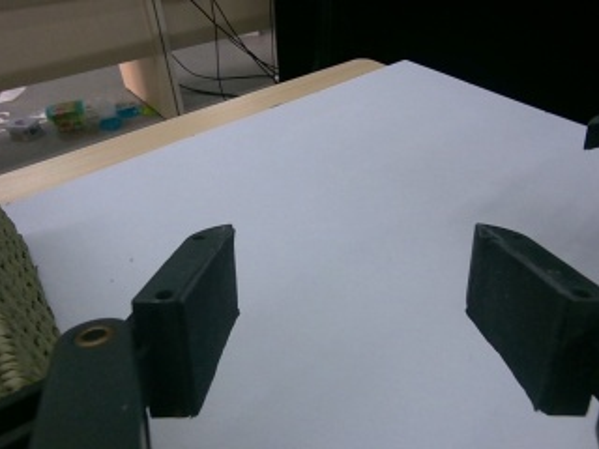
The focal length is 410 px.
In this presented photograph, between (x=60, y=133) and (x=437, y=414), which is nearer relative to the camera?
(x=437, y=414)

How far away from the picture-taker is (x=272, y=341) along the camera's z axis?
28.2cm

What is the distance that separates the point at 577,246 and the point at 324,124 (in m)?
0.31

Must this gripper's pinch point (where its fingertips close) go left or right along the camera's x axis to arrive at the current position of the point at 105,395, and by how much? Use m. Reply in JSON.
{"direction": "left", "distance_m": 0.040}

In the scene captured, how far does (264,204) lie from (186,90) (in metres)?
1.98

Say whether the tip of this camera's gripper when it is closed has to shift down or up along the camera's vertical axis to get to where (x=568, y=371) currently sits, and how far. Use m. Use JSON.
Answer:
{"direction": "down", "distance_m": 0.017}

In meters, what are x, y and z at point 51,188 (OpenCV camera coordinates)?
(-0.244, -0.036, 0.413)

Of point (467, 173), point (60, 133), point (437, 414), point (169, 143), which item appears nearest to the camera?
point (437, 414)

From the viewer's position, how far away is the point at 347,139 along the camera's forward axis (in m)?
0.49

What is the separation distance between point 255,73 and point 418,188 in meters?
2.04

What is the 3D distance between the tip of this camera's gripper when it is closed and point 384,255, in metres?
0.24

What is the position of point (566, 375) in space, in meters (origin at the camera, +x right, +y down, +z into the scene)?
(0.045, 0.026, 0.066)

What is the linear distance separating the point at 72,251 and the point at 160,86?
1.69 metres

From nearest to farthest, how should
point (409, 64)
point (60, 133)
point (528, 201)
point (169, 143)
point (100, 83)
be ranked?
point (528, 201) < point (169, 143) < point (409, 64) < point (60, 133) < point (100, 83)

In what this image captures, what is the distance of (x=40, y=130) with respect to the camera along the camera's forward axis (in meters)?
1.94

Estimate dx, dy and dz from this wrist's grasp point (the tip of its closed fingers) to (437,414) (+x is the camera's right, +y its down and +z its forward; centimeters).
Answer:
(6.8, 10.9, 13.0)

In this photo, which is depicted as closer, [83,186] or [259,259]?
[259,259]

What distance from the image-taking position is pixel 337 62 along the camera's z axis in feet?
5.00

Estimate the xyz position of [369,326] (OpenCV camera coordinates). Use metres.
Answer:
(0.051, 0.074, 0.291)

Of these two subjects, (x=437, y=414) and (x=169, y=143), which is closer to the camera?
(x=437, y=414)

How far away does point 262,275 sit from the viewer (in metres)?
0.33

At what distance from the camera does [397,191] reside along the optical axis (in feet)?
1.35

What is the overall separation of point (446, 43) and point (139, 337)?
118.4 centimetres

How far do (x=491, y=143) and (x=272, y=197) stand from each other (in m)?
0.28

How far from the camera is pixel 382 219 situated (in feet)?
1.24

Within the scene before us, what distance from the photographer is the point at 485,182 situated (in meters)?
0.42

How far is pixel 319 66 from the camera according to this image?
5.218 ft
